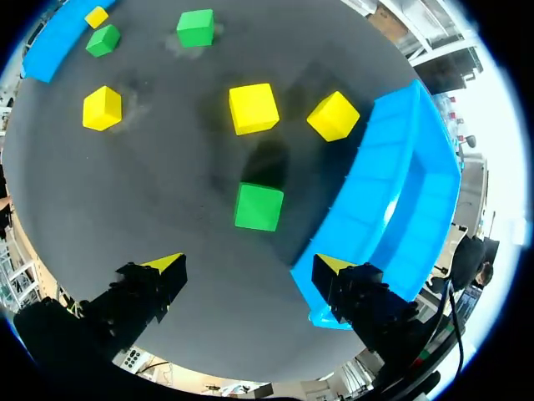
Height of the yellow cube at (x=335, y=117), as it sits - 31 millimeters
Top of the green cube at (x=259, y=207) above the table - 32 millimeters
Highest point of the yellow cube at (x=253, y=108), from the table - 30 millimeters
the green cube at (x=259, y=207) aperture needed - 30 millimeters
